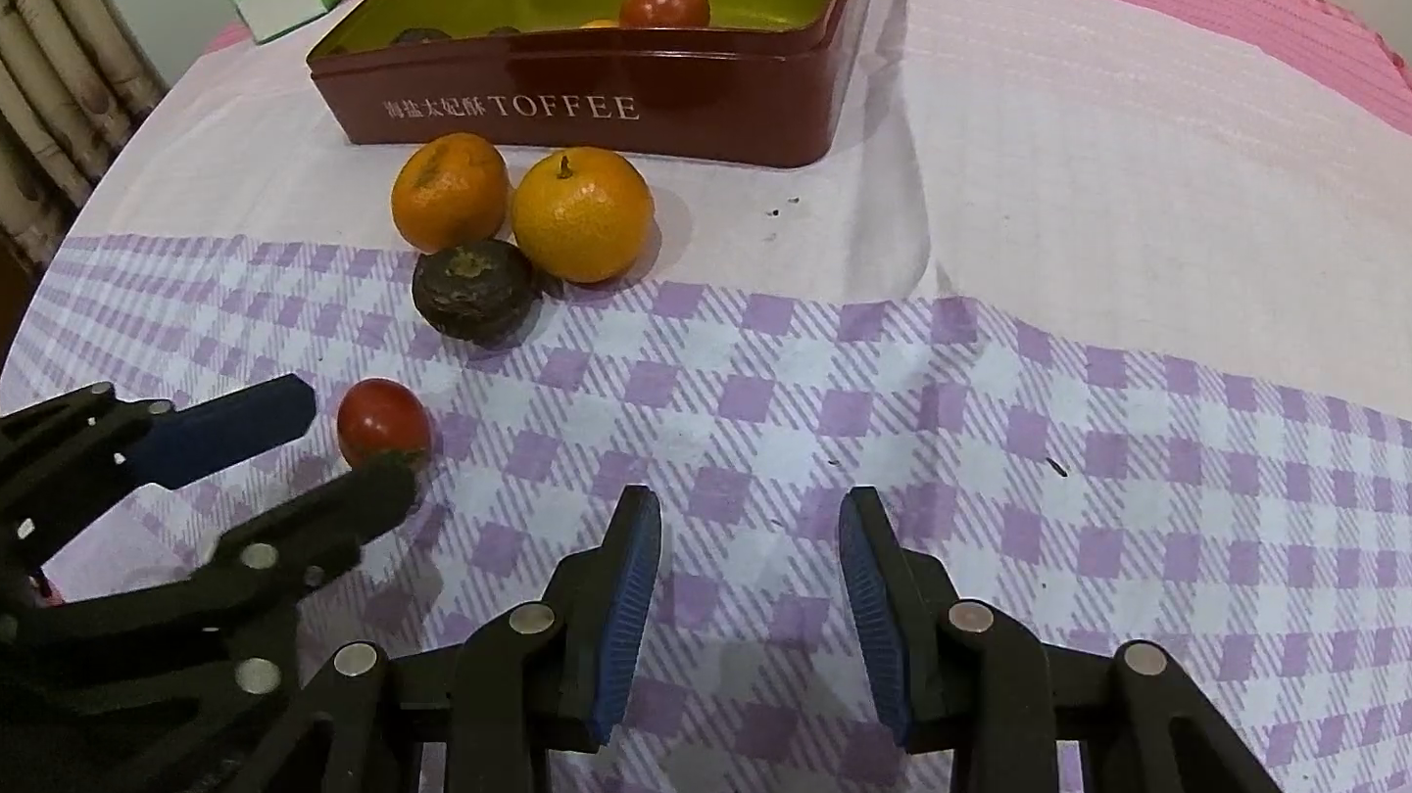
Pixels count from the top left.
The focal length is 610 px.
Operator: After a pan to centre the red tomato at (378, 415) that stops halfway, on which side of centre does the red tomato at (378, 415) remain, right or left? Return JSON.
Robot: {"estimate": "left"}
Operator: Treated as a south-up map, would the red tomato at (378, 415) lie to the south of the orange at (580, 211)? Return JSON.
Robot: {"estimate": "no"}
